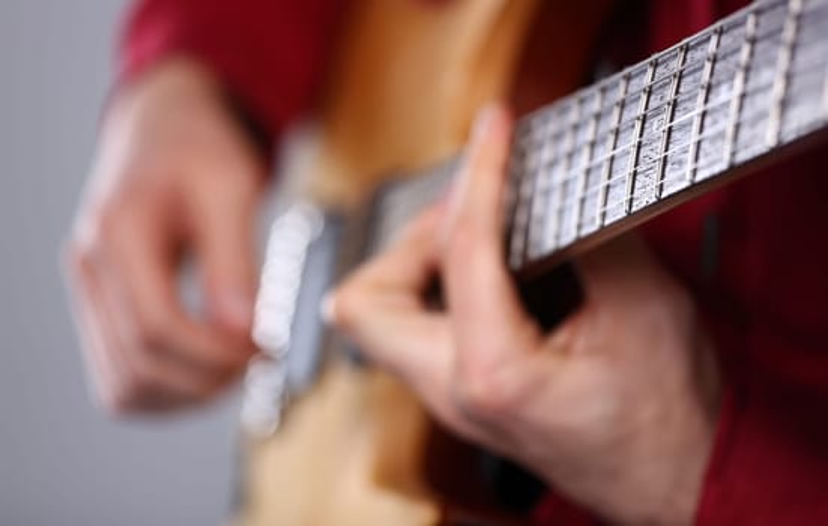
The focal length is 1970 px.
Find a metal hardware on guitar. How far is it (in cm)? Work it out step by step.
Pixel: (278, 317)
Edges: (257, 435), (299, 203)
Size in pixels = sqrt((299 - 257)^2 + (435 - 203)^2) = 236 px
Actual size ≈ 8.5 cm
Depth = focal length * actual size / size in pixels = 1970 * 8.5 / 236 = 71.0 cm
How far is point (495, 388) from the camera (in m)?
0.465
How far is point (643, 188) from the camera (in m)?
0.393
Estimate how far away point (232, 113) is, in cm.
72.8
